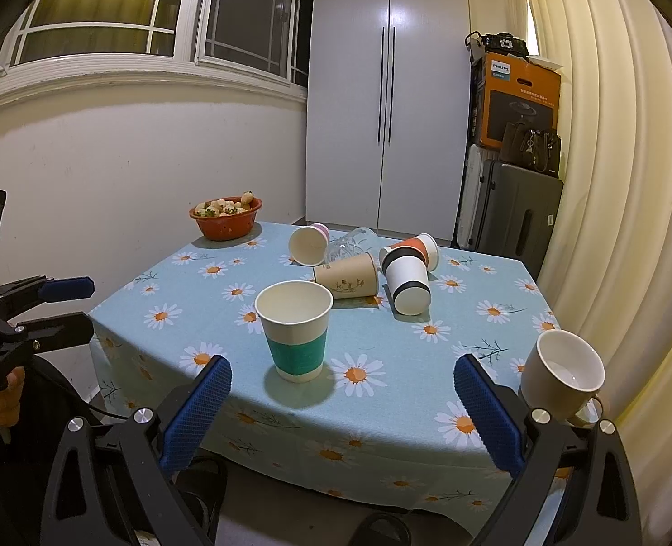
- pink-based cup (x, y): (309, 244)
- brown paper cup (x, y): (349, 278)
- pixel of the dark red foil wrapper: Not in view.
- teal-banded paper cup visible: Yes.
